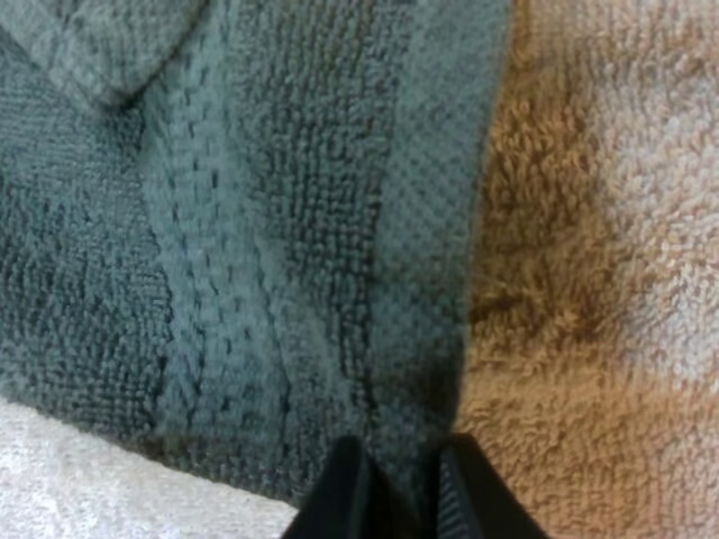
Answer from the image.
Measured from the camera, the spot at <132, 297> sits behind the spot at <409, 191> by 23 mm.
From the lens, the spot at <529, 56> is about 124 mm away.
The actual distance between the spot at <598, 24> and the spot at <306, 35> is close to 53 mm.
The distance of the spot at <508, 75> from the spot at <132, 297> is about 89 mm.
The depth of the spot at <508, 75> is 124 mm.
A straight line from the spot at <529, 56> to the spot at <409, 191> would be 32 mm long.
